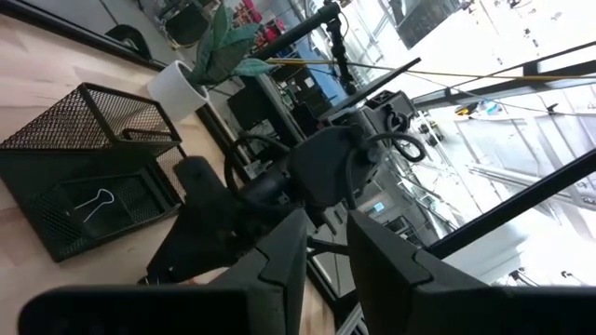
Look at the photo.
the binder clip at column 93, row 202 camera distance (millimeters) = 286
pixel column 542, row 125 camera distance (millimeters) = 3283
pixel column 265, row 214 observed depth (millimeters) = 245
depth of pixel column 160, row 125 (millimeters) = 338
less depth (pixel column 324, row 282 vs pixel column 155, row 17) = pixel column 324, row 282
distance between the binder clip at column 93, row 202 and pixel column 160, row 125 (millimeters) = 105
